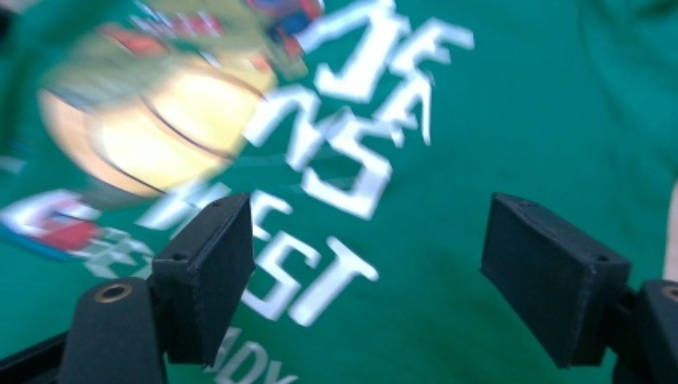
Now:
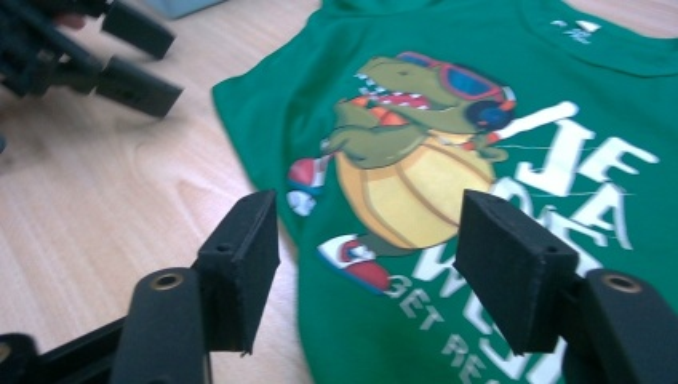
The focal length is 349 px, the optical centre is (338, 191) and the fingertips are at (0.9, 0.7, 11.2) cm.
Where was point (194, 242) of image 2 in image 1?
out of view
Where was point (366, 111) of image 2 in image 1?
[120, 44]
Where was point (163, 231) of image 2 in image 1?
out of view
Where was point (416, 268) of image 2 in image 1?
[146, 214]
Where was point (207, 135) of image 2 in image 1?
out of view
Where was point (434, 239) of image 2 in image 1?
[185, 175]
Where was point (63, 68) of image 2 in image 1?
out of view
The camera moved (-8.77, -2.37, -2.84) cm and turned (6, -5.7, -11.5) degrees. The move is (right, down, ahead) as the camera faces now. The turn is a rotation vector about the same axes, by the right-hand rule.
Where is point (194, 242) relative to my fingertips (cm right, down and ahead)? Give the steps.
In image 1: out of view, so can't triangulate
Depth by eye ≈ 16.4 cm
Right of the camera = (x - centre x) · depth / focal length = (194 - 338) · 16.4 / 349 = -6.8 cm
Down from the camera = (y - centre y) · depth / focal length = (242 - 191) · 16.4 / 349 = 2.4 cm
Offset = (right, down, depth) - fingertips = (-6.8, 2.4, 16.4) - (0.9, 0.7, 11.2) = (-7.7, 1.7, 5.2) cm
Is that point where the fingertips would close? no
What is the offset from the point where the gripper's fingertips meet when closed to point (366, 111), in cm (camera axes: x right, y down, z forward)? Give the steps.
In image 1: (120, 44)
Lens distortion: small
With the camera's turn undone = (120, 44) rotated by (-6, 5.7, 11.5) degrees = (200, 58)
Parallax in x = 200 - 366 = -166 px
Pixels from centre = 200 - 338 = -138 px
Depth = (focal length · move right - pixels from centre · move ahead) / parallax = (349 · (-8.77) - (-138) · (-2.84)) / (-166) = (-3060.73 - 391.92) / (-166) = -3452.65 / (-166) = 20.8 cm
Right of the camera = (x - centre x) · depth / focal length = (366 - 338) · 20.8 / 349 = 1.7 cm
Down from the camera = (y - centre y) · depth / focal length = (111 - 191) · 20.8 / 349 = -4.8 cm
Offset = (right, down, depth) - fingertips = (1.7, -4.8, 20.8) - (0.9, 0.7, 11.2) = (0.8, -5.5, 9.6) cm
Is that point where the fingertips would close? no
